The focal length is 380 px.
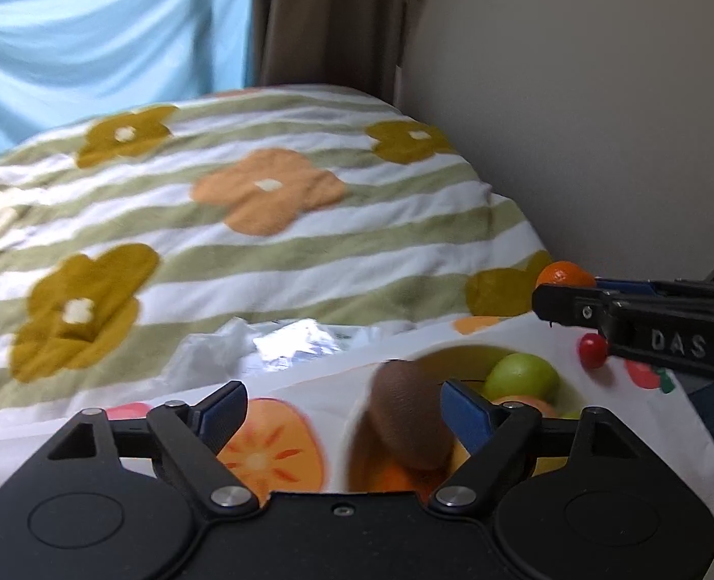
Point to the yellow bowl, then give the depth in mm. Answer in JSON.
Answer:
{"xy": [458, 355], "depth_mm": 254}

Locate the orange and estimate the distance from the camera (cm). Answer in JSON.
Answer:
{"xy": [565, 273], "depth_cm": 18.2}

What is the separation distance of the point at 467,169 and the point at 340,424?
27.56 inches

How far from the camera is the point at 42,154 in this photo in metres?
0.703

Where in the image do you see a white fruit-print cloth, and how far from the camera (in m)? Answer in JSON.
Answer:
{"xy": [269, 452], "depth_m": 0.220}

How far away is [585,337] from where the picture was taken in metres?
0.299

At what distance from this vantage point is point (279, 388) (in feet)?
0.837

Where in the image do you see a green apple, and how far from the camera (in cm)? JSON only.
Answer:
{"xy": [522, 378], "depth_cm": 22.2}

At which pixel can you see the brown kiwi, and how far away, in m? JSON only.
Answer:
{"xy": [412, 421], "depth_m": 0.188}

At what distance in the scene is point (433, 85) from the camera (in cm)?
108.7

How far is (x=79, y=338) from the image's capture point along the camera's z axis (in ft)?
1.464

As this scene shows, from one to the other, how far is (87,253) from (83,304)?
0.354 feet

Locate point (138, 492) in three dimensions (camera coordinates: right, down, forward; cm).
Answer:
(-4.0, 3.7, 5.4)

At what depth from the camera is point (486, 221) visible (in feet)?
2.294

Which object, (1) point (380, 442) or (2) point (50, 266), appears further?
(2) point (50, 266)

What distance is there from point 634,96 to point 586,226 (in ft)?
1.101

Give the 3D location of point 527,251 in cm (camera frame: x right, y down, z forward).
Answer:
(30.7, -7.0, 63.7)

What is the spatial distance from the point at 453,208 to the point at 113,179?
2.339 feet

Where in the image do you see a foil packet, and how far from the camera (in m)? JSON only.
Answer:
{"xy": [294, 345], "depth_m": 0.437}

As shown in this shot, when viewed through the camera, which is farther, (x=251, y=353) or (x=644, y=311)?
(x=251, y=353)

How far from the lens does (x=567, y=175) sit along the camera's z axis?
77.8 centimetres

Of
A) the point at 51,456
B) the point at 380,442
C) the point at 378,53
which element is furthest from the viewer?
the point at 378,53

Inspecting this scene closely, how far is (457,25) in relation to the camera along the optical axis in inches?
35.22
